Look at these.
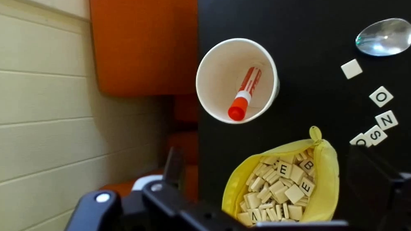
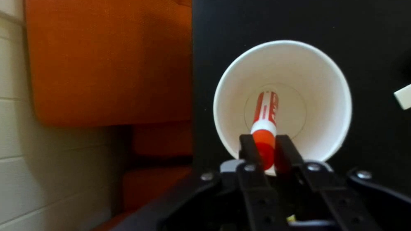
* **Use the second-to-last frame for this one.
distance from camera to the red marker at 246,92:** 33.4 cm.
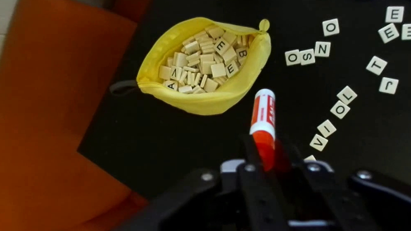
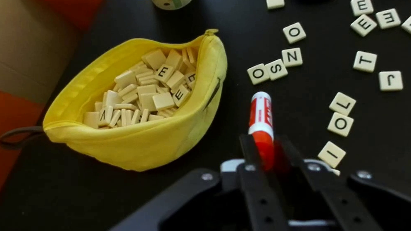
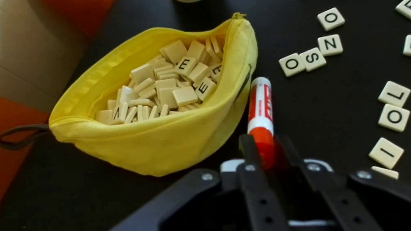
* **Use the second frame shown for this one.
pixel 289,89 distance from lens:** 25.3 cm.
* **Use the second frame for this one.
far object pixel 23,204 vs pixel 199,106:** Pixel 23,204.
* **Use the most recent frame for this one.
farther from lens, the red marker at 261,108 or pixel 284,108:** Pixel 284,108.
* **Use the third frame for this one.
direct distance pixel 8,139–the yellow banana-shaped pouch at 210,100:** 46.0 cm.
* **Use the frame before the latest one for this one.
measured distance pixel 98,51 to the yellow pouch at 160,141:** 16.6 cm.
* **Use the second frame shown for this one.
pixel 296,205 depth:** 13.2 cm.
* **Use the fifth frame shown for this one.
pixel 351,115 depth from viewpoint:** 25.8 cm.
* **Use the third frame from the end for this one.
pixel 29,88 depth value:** 59.3 cm.
